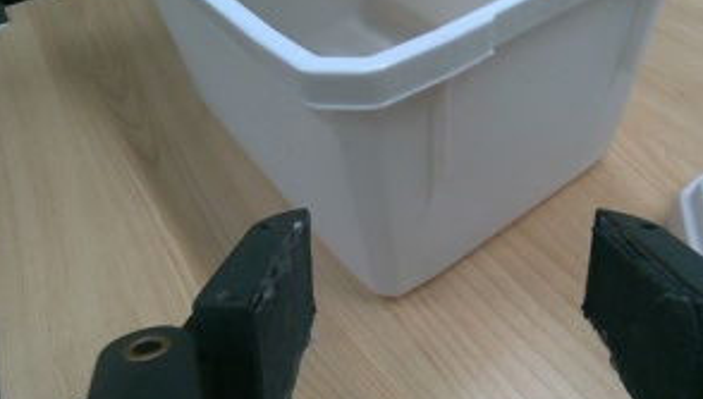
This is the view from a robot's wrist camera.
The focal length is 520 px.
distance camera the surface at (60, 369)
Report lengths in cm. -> 23.9 centimetres.
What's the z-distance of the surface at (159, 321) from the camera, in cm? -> 24.8 centimetres.
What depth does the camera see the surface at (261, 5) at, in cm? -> 35.6 centimetres.
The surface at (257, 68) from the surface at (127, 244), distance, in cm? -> 14.1 centimetres.
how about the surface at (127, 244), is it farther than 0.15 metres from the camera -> Yes.
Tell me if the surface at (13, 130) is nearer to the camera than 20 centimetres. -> No.
